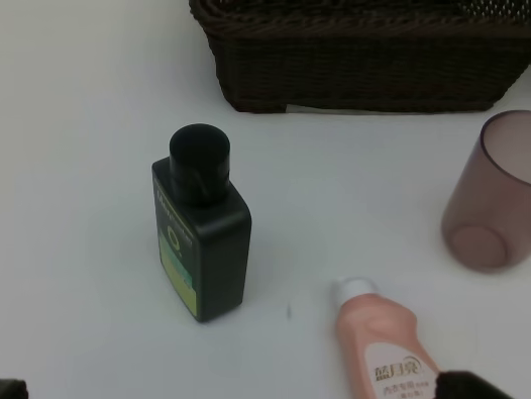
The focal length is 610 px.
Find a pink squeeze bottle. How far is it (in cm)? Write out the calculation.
Pixel: (393, 373)
Edge pixels: (350, 375), (427, 354)
Span in pixels = sqrt((427 - 350)**2 + (375 - 354)**2) = 80 px
Physical span ~ 4.9 cm
Distance from the camera = focal length * physical span / span in pixels = 610 * 4.9 / 80 = 37.4 cm
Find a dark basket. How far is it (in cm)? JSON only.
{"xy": [415, 56], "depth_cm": 48.3}
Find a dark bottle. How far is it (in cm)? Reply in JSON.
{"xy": [202, 212], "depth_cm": 34.3}
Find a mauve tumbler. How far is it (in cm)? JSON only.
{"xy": [487, 216], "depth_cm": 40.3}
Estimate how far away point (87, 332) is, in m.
0.42
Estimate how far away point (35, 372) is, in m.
0.40
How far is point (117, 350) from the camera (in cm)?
41.1
